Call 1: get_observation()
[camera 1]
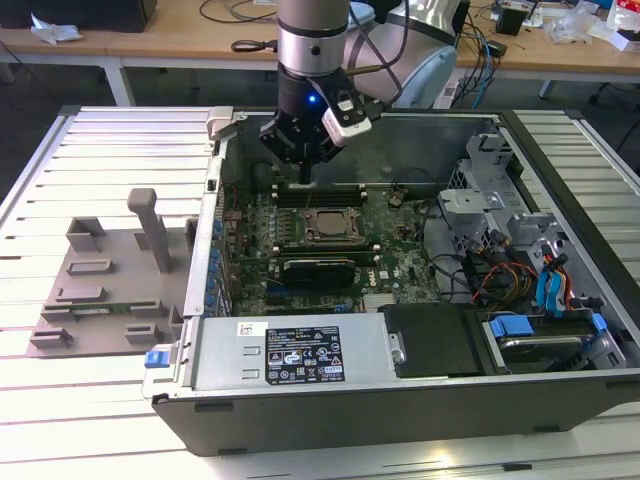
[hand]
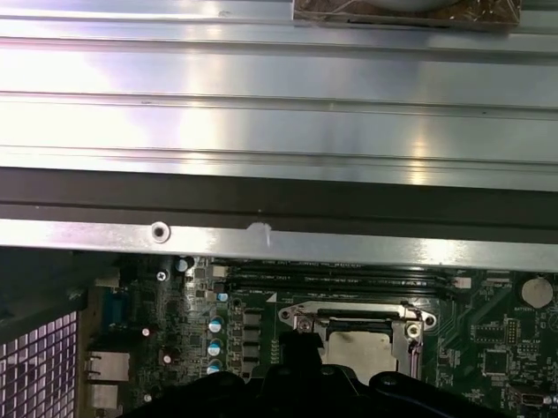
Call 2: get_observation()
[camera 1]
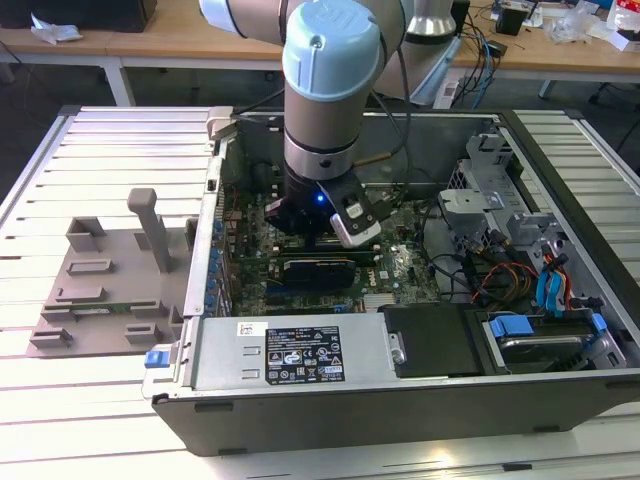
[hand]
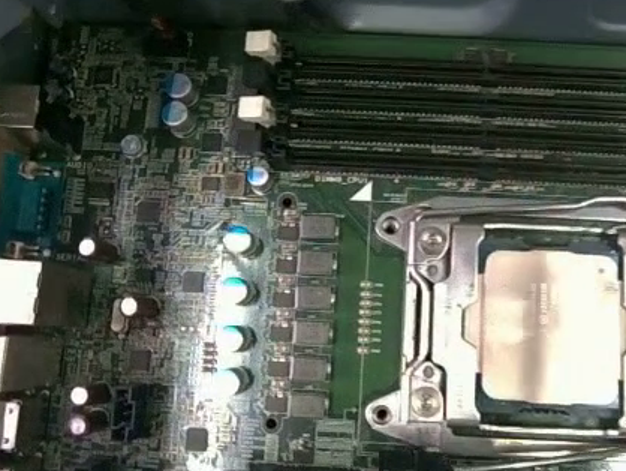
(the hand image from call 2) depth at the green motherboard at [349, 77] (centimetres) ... 19.0
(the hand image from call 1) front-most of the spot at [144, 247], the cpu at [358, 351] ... spot at [144, 247]
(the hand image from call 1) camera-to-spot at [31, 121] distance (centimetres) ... 24.3
